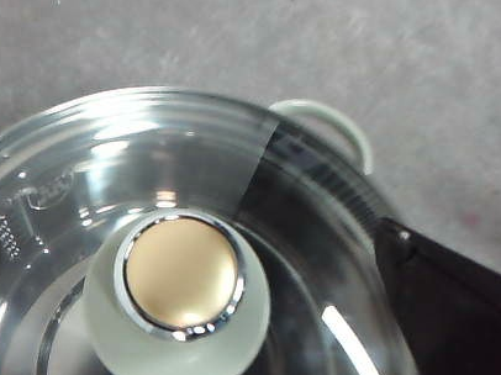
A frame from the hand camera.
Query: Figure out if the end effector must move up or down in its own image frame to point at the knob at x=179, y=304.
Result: down
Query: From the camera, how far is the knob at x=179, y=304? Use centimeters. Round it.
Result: 19
